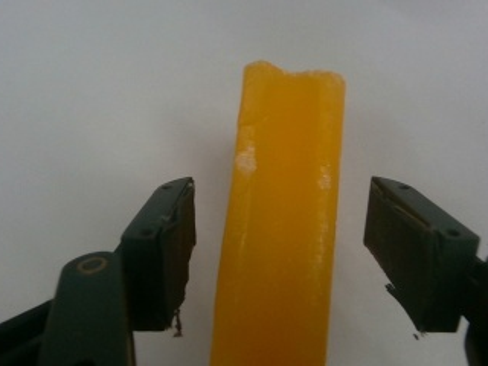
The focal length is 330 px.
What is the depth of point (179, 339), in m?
0.141
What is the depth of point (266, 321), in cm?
8.0
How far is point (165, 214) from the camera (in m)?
0.077
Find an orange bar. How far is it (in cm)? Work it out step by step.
Pixel: (273, 282)
Opposite edges: (228, 212), (334, 220)
Size in the image = √((334 - 228)² + (220 - 212)²) = 106 px
Real size ≈ 2.6 cm
Depth = focal length · real size / size in the image = 330 · 2.6 / 106 = 8.1 cm
